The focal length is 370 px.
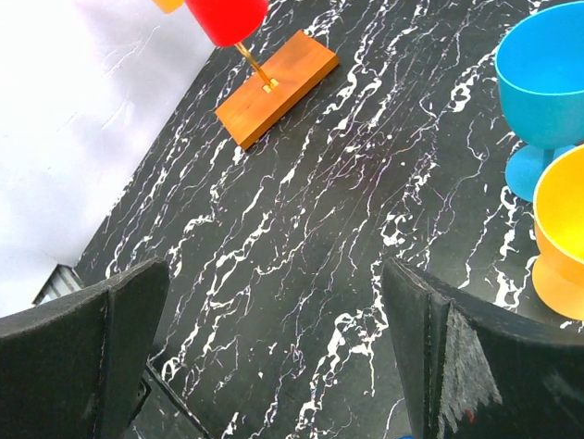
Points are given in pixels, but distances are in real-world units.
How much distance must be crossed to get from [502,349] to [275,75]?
625mm

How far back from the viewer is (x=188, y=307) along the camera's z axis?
0.54m

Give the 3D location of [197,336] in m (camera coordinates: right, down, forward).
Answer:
(-0.133, 0.165, 0.513)

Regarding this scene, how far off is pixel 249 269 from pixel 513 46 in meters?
0.39

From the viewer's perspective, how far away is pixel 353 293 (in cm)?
42.4

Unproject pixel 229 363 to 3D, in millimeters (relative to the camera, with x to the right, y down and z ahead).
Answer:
(-82, 187, 469)

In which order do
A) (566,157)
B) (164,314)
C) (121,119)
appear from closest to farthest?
1. (566,157)
2. (164,314)
3. (121,119)

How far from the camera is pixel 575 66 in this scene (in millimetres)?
289

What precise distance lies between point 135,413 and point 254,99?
518mm

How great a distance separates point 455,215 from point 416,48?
0.890 feet

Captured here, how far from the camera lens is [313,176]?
1.720ft

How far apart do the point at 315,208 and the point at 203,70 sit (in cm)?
48.3

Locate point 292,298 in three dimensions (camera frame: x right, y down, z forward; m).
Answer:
(0.000, 0.100, 0.462)

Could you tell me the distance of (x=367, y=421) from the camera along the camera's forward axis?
0.36m

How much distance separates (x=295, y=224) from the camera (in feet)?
1.66

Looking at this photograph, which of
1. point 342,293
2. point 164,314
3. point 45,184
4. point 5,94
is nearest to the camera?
point 342,293

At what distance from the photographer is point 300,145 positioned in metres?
0.56

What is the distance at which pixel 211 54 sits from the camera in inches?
31.76

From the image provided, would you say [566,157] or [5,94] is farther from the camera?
[5,94]

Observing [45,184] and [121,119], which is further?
[121,119]

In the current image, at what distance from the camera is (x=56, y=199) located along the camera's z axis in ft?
2.33

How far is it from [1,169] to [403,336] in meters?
0.76

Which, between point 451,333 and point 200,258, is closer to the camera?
point 451,333
